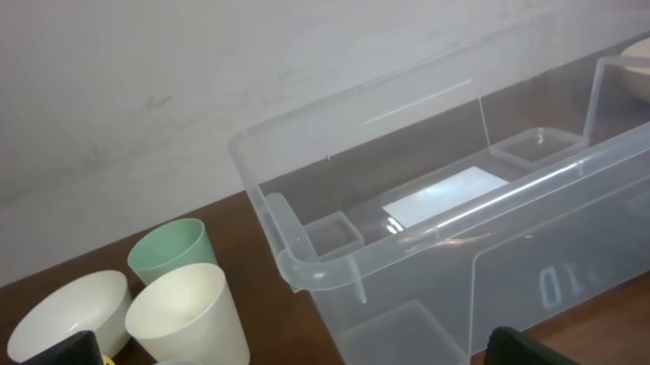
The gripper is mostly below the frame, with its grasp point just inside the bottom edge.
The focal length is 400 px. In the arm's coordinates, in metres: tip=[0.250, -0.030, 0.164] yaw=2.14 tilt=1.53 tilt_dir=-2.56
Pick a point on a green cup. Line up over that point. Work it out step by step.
Green cup: pixel (151, 255)
Spot straight below the gripper: below the image
Gap right in the image ≈ -0.183 m
Gap up in the image ≈ 0.255 m
Image right, in the arm's axes = (cos(yaw), sin(yaw)) = (cos(2.14), sin(2.14)) = (-0.539, 0.842)
Image up, in the arm's axes = (-sin(yaw), cos(yaw)) = (-0.842, -0.539)
Move = gap right × image right + gap up × image up = -0.183 × (-0.539, 0.842) + 0.255 × (-0.842, -0.539) = (-0.116, -0.292) m
Target = tip + move = (0.250, -0.030) + (-0.116, -0.292) = (0.134, -0.322) m
Distance to move = √((-0.116)² + (-0.292)²) = 0.314 m
Already lined up (within 0.02 m)? 0.314 ≥ 0.02, so no
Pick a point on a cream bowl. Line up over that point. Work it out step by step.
Cream bowl: pixel (88, 306)
Spot straight below the gripper: below the image
Gap right in the image ≈ -0.290 m
Gap up in the image ≈ 0.268 m
Image right, in the arm's axes = (cos(yaw), sin(yaw)) = (cos(2.14), sin(2.14)) = (-0.539, 0.842)
Image up, in the arm's axes = (-sin(yaw), cos(yaw)) = (-0.842, -0.539)
Move = gap right × image right + gap up × image up = -0.290 × (-0.539, 0.842) + 0.268 × (-0.842, -0.539) = (-0.069, -0.389) m
Target = tip + move = (0.250, -0.030) + (-0.069, -0.389) = (0.181, -0.419) m
Distance to move = √((-0.069)² + (-0.389)²) = 0.395 m
Already lined up (within 0.02 m)? 0.395 ≥ 0.02, so no
